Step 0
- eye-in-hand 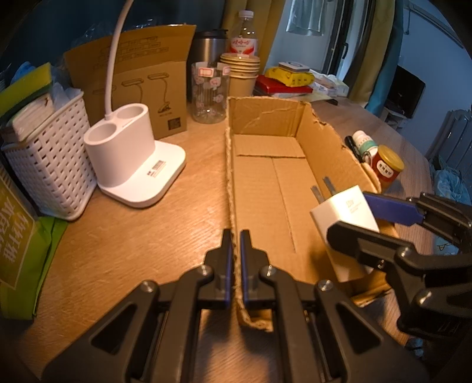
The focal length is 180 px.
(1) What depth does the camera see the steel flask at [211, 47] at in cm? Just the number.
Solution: 25.8
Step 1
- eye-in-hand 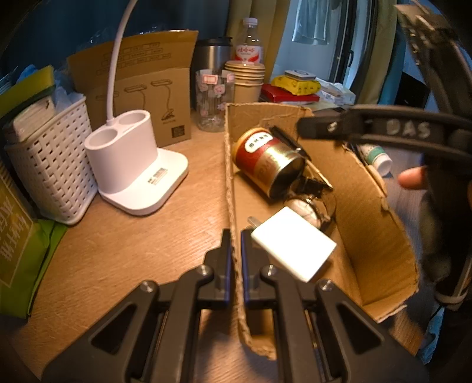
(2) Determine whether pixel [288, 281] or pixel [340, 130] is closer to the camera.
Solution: pixel [288, 281]
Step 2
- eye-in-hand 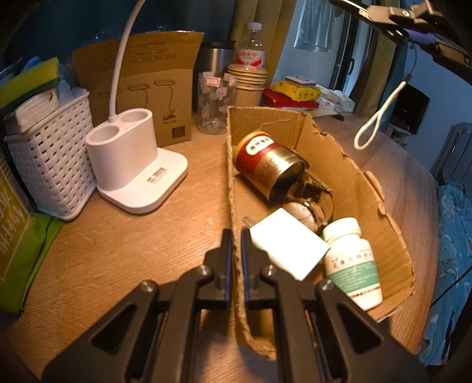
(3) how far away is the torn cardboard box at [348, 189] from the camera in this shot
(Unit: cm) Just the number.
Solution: 15.7
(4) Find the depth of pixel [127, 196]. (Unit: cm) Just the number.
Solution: 16.5
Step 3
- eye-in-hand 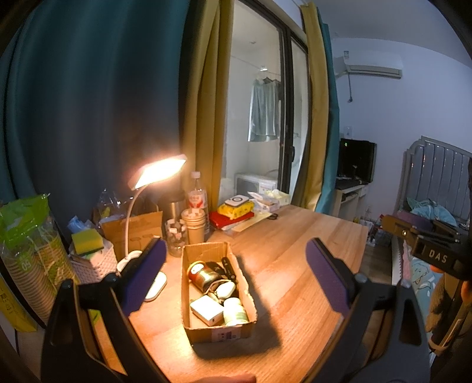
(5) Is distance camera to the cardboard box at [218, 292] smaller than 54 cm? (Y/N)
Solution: Y
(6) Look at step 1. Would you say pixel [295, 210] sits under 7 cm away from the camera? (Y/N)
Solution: N
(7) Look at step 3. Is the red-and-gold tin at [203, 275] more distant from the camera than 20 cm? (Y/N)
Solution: Y
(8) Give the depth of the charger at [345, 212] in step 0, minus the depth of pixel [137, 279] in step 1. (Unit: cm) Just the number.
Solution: -2.8
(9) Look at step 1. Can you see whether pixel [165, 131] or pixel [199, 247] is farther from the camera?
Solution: pixel [165, 131]
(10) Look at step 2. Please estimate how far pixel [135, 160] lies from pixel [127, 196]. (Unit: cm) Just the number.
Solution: 4.4
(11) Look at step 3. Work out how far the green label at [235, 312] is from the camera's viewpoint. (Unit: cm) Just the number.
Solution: 27.3
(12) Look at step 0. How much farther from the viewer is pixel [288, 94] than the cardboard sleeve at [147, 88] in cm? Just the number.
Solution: 22.4
